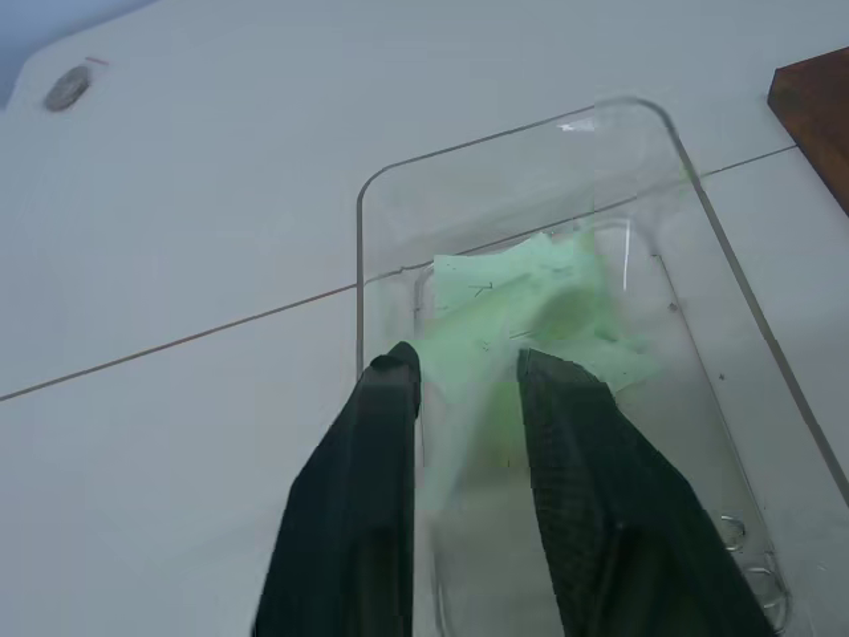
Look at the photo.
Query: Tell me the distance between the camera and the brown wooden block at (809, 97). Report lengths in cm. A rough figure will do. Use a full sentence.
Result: The depth of the brown wooden block at (809, 97) is 23 cm.
